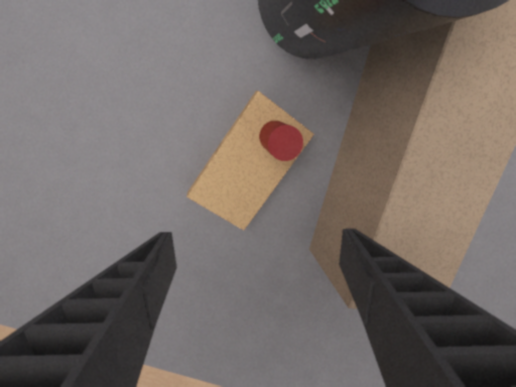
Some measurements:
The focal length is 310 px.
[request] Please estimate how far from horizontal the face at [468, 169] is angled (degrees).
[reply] 0
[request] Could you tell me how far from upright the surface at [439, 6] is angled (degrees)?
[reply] 45
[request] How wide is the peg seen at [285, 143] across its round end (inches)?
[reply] 0.8
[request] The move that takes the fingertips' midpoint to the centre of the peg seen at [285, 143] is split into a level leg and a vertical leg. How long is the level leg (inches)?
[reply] 1.6
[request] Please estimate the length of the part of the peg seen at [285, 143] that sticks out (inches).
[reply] 1.1
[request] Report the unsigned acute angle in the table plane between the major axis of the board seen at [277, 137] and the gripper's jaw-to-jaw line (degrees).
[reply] 53
